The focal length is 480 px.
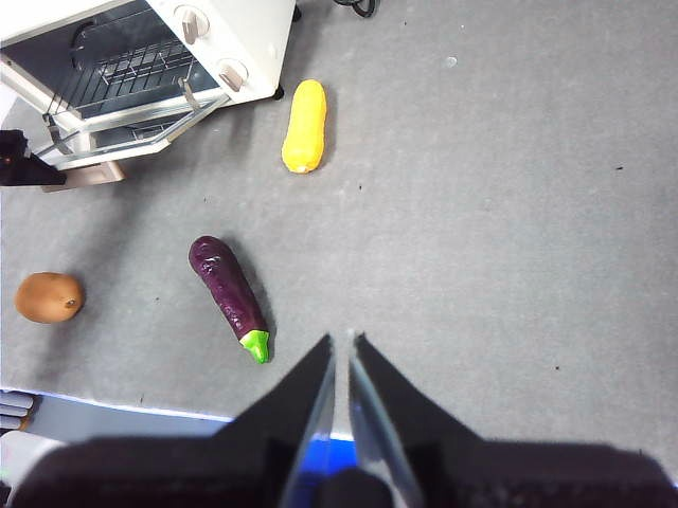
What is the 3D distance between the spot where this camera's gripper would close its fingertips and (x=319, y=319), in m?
0.351

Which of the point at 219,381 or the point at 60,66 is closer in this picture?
the point at 219,381

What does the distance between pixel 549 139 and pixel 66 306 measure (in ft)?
1.886

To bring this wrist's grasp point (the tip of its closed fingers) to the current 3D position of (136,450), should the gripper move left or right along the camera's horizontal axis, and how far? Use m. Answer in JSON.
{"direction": "left", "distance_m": 0.024}

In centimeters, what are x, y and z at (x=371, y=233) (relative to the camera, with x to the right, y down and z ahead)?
(2.5, -2.0, 50.0)

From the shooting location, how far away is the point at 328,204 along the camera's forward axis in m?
0.537

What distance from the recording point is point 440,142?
1.689ft

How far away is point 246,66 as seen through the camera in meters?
0.564

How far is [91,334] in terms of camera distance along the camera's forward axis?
58.9 centimetres

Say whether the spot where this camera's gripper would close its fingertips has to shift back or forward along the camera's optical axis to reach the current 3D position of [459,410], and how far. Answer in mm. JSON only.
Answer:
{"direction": "forward", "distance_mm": 263}

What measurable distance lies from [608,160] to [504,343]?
0.636 ft

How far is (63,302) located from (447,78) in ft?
1.722

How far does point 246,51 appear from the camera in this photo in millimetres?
547

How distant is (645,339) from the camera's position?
367 millimetres

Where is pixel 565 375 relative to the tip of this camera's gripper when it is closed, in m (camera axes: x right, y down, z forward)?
(0.171, 0.071, 0.244)

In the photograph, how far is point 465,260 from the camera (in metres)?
0.449

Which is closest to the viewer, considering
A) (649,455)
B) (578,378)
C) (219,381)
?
(649,455)

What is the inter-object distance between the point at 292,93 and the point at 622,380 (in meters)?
0.498

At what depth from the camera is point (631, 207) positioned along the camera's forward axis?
411 mm

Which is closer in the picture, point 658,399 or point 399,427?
point 399,427

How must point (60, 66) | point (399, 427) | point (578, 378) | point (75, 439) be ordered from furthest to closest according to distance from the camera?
point (60, 66) → point (75, 439) → point (578, 378) → point (399, 427)

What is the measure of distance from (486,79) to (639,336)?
30.6cm

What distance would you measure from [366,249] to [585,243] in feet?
0.665

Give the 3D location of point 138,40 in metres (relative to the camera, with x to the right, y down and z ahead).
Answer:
(-0.312, -0.317, 0.717)

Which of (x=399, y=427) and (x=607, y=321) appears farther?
(x=607, y=321)

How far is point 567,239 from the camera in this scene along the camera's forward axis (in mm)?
421

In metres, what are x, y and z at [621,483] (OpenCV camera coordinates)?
(0.030, 0.026, 0.053)
